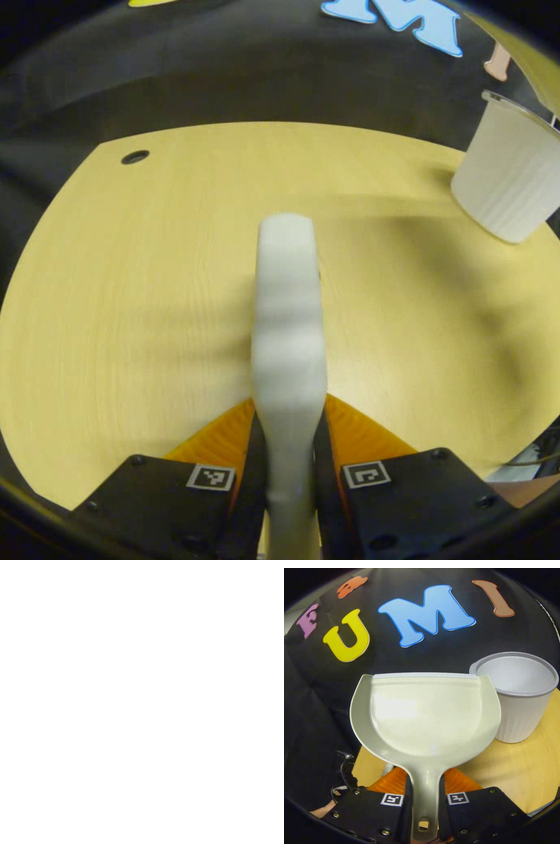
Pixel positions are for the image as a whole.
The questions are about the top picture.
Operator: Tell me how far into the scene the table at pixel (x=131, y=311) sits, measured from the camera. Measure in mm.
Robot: 231
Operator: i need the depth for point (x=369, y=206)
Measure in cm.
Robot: 35.4
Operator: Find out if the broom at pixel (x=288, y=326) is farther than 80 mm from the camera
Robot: Yes
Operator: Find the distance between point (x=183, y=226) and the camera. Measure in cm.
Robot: 29.9
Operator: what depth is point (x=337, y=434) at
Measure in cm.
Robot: 9.6
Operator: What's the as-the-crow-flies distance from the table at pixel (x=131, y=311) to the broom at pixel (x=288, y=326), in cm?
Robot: 19.1
